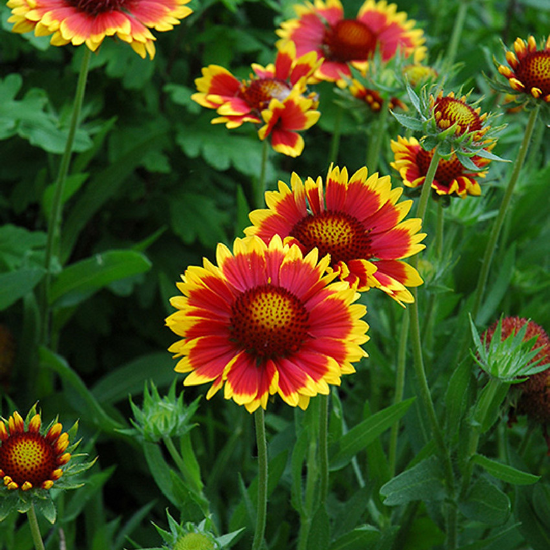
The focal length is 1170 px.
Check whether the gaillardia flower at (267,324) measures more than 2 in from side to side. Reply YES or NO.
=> YES
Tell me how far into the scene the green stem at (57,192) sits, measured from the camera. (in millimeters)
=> 547 mm
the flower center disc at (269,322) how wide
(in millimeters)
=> 28 mm
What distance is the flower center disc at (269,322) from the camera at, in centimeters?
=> 40.0 cm
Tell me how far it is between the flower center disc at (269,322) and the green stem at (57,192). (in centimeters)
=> 18.5 cm
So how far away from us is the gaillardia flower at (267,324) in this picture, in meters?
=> 0.400 m
